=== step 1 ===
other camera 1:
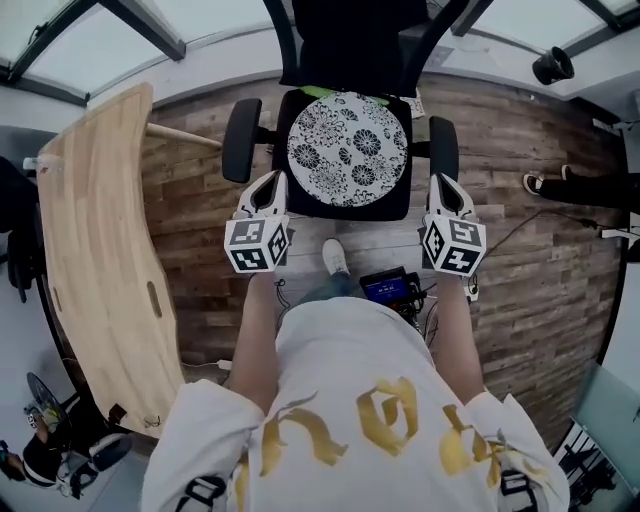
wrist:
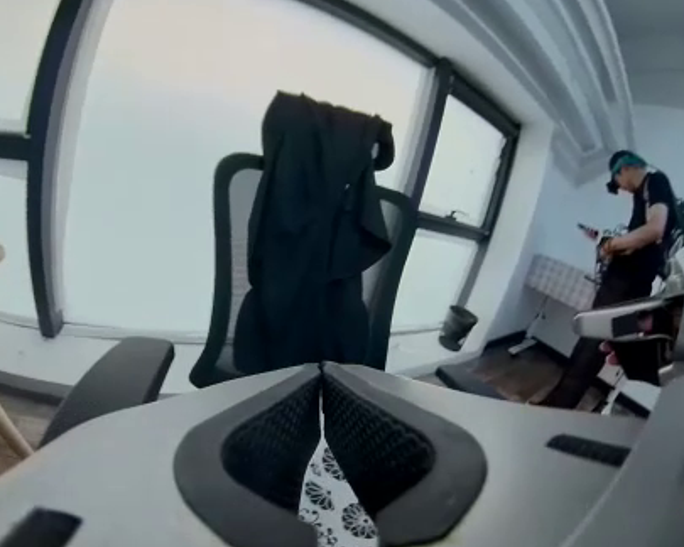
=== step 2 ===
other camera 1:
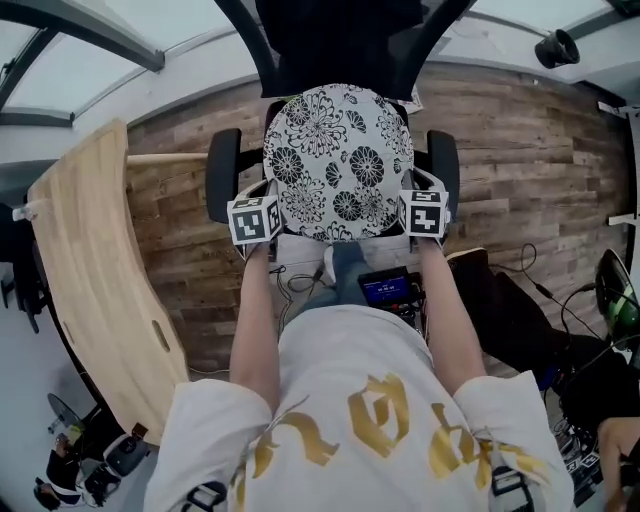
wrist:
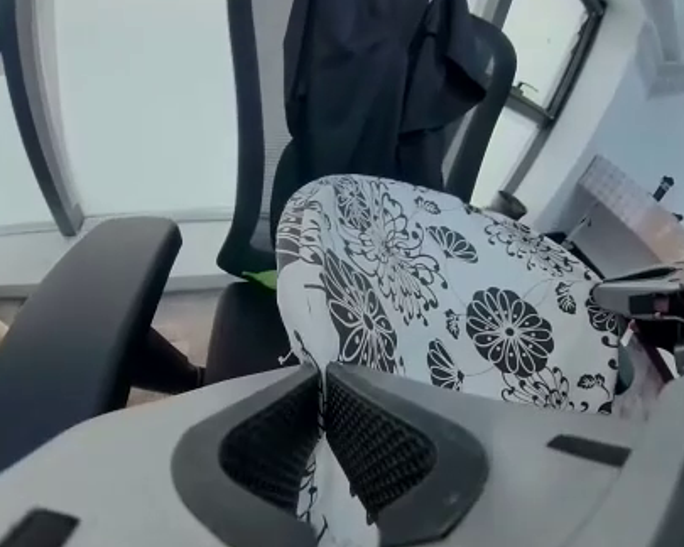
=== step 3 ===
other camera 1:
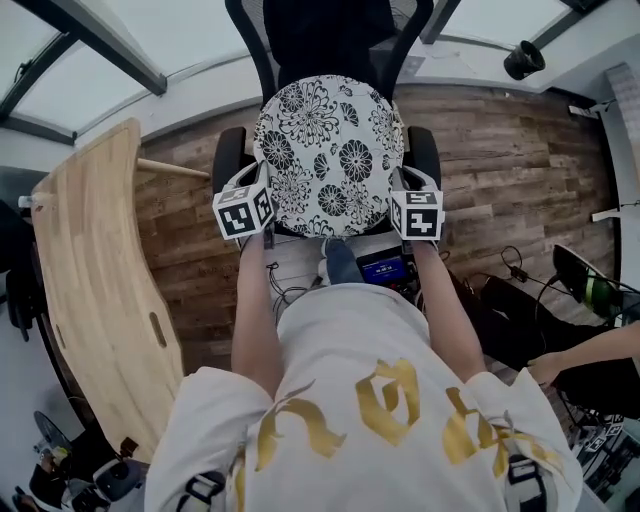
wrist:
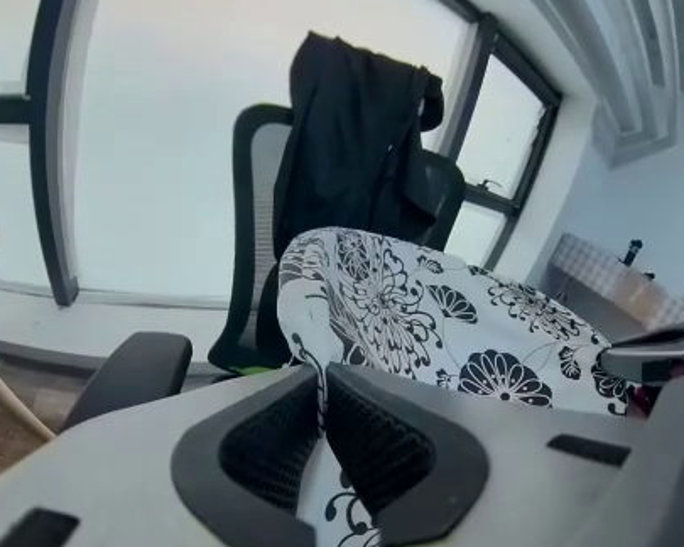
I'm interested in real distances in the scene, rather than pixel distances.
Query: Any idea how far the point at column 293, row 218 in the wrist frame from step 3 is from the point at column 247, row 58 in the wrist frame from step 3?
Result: around 0.637 m
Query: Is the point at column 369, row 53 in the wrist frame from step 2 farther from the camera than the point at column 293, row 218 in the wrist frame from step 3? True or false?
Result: false
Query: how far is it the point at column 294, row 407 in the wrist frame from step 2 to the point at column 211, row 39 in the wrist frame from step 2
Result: around 0.966 m
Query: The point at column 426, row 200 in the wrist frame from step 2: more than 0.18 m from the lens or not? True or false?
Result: true
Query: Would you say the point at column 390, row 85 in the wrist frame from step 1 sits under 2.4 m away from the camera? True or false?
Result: true
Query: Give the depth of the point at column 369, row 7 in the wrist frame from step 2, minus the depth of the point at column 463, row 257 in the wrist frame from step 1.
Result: -1.564 m
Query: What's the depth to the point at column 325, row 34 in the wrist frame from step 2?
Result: around 0.245 m
